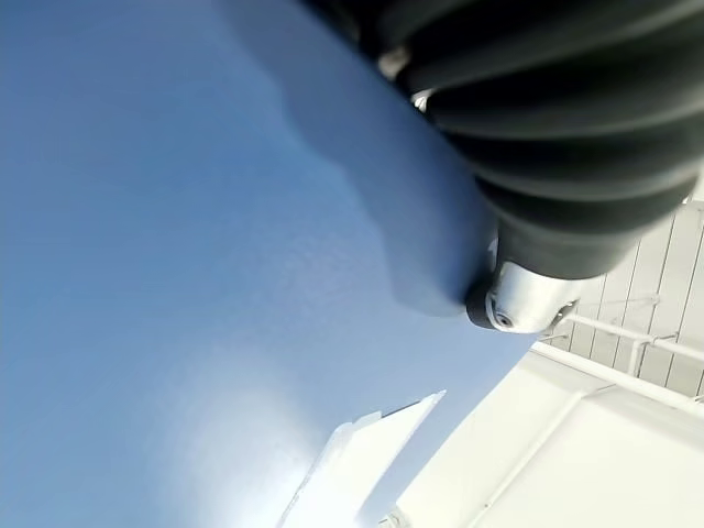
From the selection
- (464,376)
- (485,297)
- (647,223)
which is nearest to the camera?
(647,223)

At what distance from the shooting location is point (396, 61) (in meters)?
0.062

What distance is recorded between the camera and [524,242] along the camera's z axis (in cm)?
7.9

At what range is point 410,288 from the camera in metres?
0.094

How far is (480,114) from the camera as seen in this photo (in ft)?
0.197

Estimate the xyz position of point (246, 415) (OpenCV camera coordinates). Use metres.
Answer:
(-0.027, 0.032, 0.082)

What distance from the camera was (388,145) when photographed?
0.223 ft

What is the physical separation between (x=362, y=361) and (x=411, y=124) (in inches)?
2.48

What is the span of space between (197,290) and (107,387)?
0.024 m

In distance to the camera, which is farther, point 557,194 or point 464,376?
point 464,376

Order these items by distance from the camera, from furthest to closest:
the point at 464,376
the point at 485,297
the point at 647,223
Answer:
the point at 464,376 > the point at 485,297 > the point at 647,223

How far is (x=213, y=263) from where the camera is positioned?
0.202 feet

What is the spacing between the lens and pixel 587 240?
0.067 m

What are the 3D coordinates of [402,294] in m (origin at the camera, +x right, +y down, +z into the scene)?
(0.011, 0.003, 0.094)

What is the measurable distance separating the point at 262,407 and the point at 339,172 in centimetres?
5.8

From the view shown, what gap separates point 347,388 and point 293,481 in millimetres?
35

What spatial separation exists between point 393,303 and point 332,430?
0.046m

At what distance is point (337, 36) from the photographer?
5.4 centimetres

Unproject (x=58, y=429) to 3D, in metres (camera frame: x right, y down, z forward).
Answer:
(-0.053, 0.026, 0.060)

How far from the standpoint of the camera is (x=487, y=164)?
68mm

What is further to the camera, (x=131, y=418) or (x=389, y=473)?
(x=389, y=473)

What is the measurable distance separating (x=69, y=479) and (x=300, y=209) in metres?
0.067

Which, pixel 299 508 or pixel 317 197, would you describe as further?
pixel 299 508
